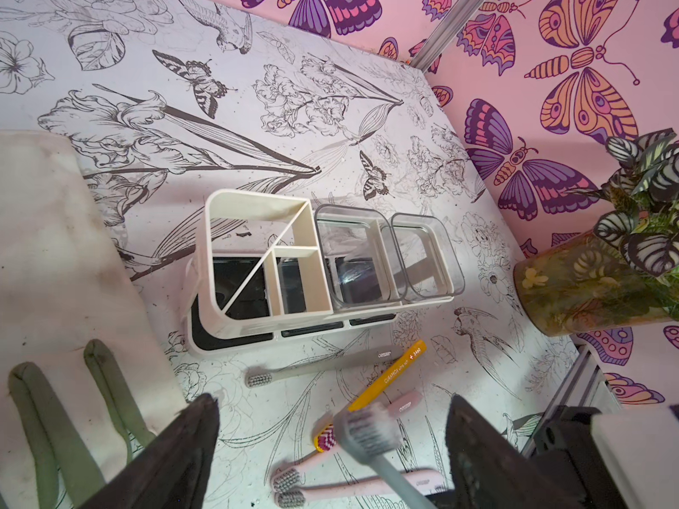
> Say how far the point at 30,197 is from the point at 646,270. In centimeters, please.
59.8
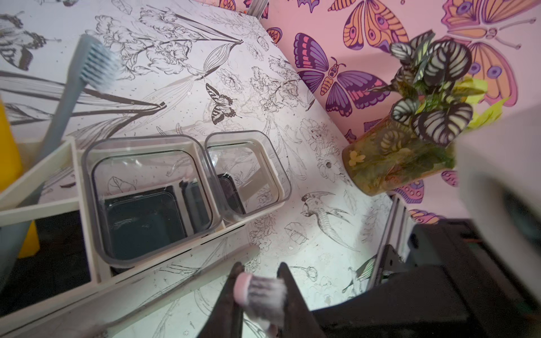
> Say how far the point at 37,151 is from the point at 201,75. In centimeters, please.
30.9
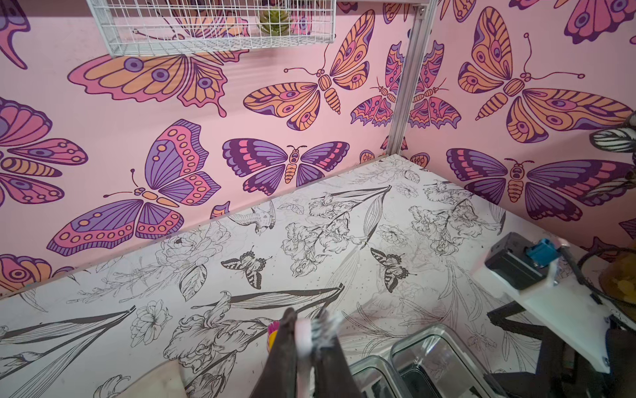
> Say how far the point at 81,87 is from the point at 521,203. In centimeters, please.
89.9
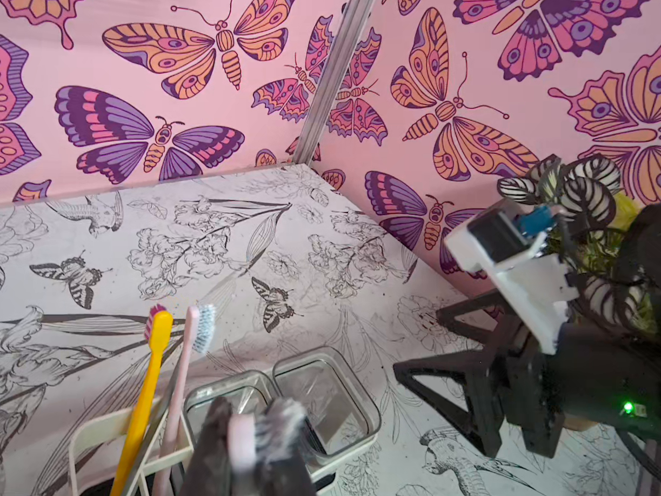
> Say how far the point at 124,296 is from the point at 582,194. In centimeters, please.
54.4
